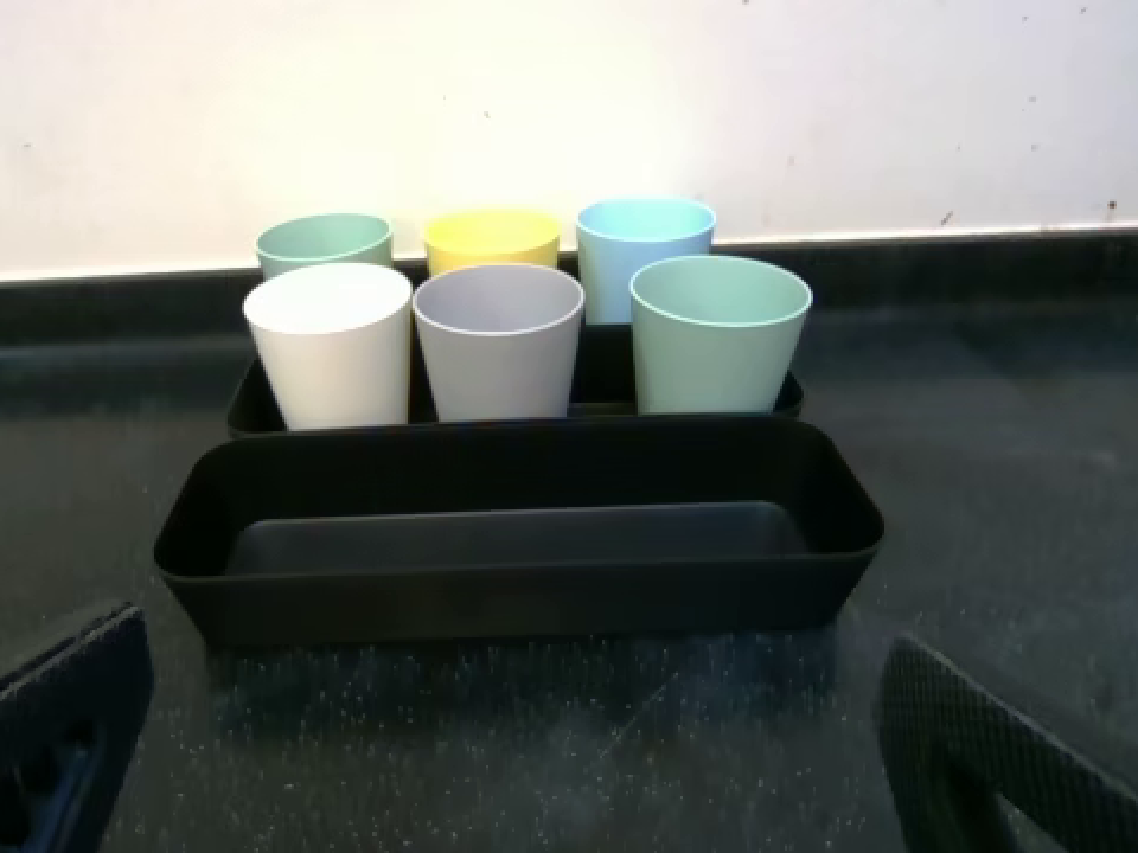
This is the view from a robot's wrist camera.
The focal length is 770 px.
Check the length of the black tray at (688, 522). Use mm.
Answer: around 259 mm
What is the true 3D distance from the green cup at (710, 358) to the black tray at (688, 522)? Use mm.
Answer: around 71 mm
please estimate depth for the green cup at (710, 358)
Use mm.
Answer: around 317 mm
